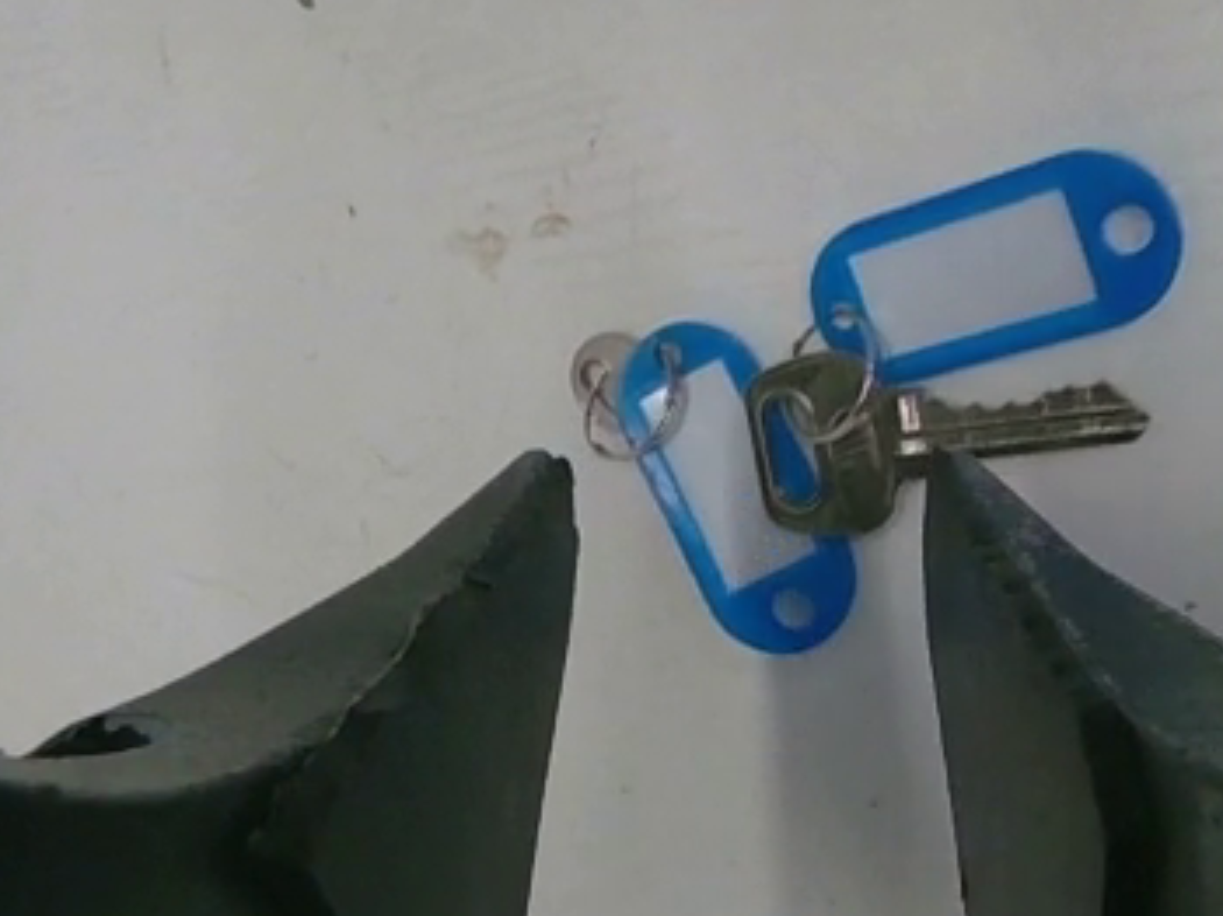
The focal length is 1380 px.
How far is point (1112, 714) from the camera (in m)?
0.08
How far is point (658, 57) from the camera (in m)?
0.19
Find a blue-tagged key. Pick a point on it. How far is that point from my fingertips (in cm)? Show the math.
Where the fingertips would meet: at (753, 484), depth ~ 14.9 cm
Blue-tagged key: at (777, 585), depth ~ 19.2 cm
Forward = object depth - fingertip depth = 19.2 - 14.9 = 4.3 cm
Right of the fingertips ~ 0.3 cm
Down from the fingertips ~ 1.9 cm
Straight-line distance = sqrt(forward**2 + right**2 + down**2) = sqrt(4.3**2 + 0.3**2 + 1.9**2) = 4.7 cm
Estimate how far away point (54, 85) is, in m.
0.26
